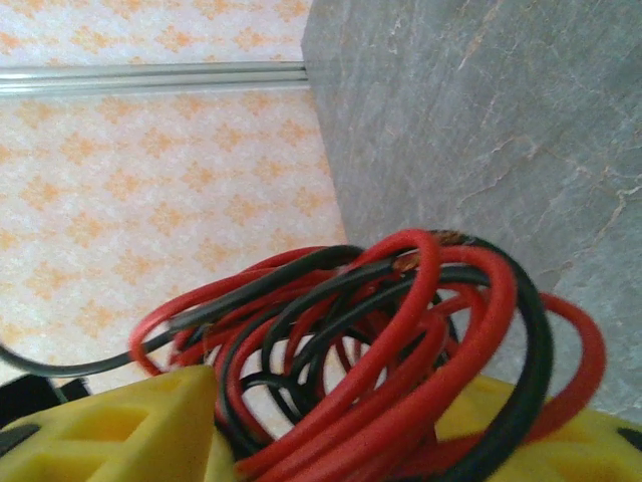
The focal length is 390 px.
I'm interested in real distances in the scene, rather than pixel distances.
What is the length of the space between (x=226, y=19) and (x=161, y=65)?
0.152 m

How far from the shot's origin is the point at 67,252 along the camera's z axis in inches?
24.01

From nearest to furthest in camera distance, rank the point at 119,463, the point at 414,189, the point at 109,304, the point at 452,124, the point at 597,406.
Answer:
the point at 119,463, the point at 597,406, the point at 452,124, the point at 414,189, the point at 109,304

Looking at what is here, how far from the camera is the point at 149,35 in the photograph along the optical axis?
62.6 cm

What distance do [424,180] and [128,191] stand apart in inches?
19.78

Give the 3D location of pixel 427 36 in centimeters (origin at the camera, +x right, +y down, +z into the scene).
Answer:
(9.4, -18.4, 35.6)

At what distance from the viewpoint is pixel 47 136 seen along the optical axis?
644 mm

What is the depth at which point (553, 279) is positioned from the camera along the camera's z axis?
267 millimetres

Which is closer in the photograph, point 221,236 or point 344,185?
point 344,185

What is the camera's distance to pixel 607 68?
0.212 meters

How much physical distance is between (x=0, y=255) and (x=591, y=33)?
0.751 m

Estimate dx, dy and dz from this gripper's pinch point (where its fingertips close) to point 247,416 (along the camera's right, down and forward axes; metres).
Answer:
(-0.020, 0.010, 0.005)

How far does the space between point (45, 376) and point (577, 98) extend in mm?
310

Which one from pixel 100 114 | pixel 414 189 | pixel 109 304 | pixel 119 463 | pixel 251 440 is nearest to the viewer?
pixel 119 463

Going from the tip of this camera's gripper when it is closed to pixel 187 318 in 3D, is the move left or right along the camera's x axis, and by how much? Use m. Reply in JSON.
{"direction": "left", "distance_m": 0.036}

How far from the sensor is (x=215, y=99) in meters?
0.735

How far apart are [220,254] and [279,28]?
401 mm

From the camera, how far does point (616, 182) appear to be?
21.6cm

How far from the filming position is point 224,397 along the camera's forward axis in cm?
9.6

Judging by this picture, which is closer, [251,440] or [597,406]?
[251,440]

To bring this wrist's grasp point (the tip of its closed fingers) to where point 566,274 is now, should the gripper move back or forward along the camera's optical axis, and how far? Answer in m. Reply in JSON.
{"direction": "forward", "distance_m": 0.163}

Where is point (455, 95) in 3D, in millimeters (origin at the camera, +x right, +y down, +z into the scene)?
(112, -121, 333)

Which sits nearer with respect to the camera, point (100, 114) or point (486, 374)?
point (486, 374)

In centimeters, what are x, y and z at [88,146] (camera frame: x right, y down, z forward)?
(-39.9, -15.5, 65.7)

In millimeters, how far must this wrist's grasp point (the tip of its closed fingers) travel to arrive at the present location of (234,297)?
32

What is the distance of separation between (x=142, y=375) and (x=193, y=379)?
23.48 inches

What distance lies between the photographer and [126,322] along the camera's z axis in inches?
23.85
